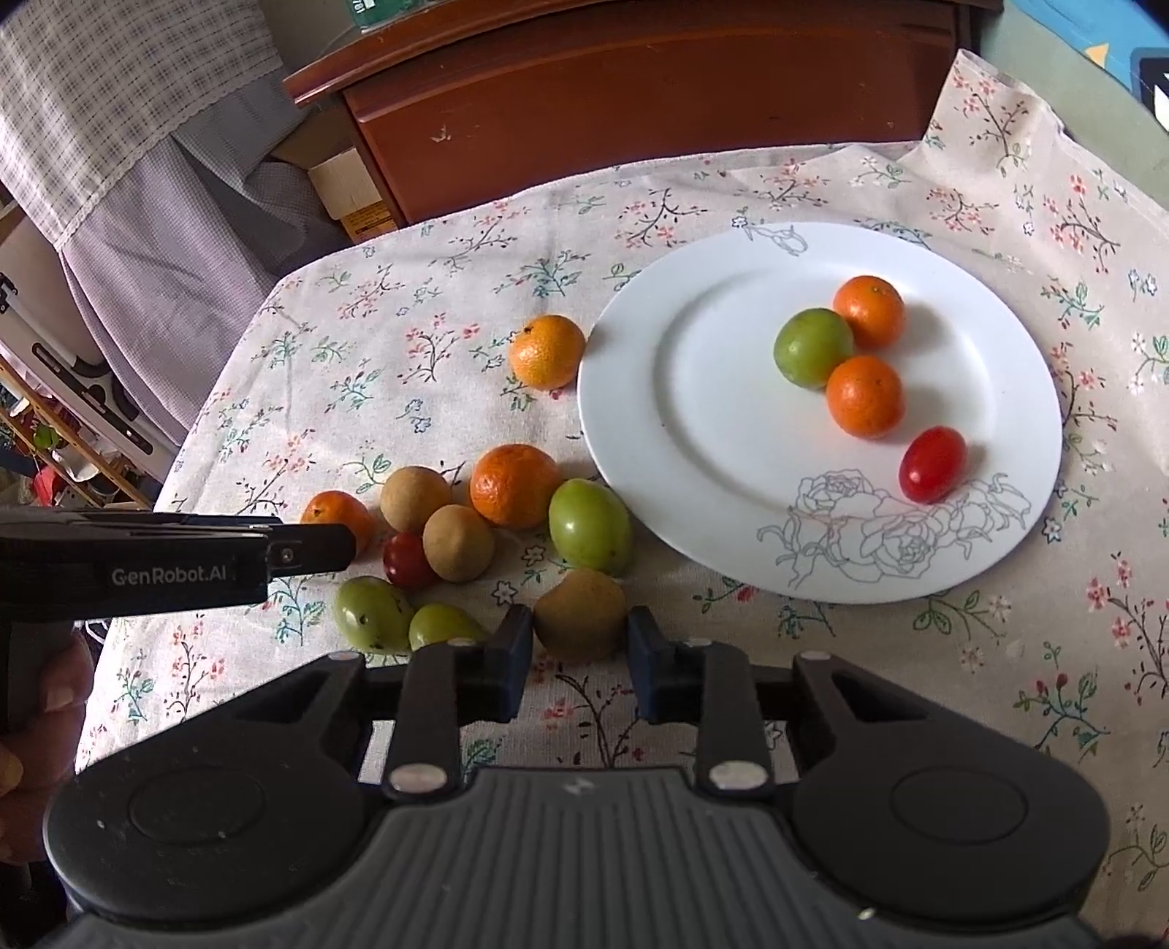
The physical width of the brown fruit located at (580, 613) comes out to 0.027 metres.
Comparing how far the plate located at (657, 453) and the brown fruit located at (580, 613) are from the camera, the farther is the plate.
